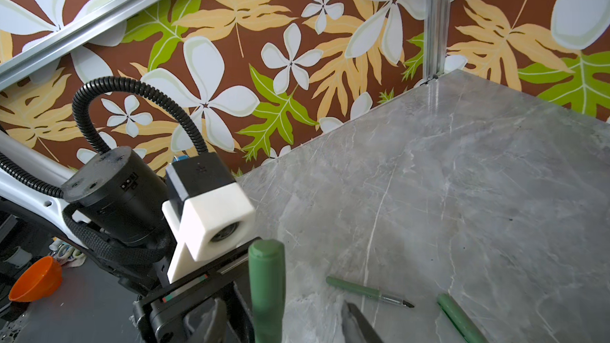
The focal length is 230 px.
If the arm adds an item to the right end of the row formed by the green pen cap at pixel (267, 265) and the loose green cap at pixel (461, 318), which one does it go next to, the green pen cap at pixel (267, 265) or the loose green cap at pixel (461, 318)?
the loose green cap

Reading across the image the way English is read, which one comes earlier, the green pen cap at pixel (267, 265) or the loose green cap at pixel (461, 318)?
the green pen cap

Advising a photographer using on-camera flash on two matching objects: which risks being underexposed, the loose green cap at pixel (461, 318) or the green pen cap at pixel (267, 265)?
the loose green cap

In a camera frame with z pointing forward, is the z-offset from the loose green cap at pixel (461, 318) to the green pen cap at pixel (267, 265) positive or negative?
negative

